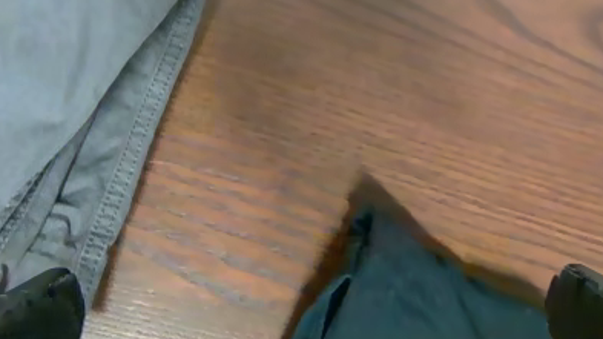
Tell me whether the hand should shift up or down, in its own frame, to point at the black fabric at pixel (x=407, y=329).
Down.
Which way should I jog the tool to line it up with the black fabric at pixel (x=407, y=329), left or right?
Right.
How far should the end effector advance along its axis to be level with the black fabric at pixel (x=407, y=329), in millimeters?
142 millimeters.
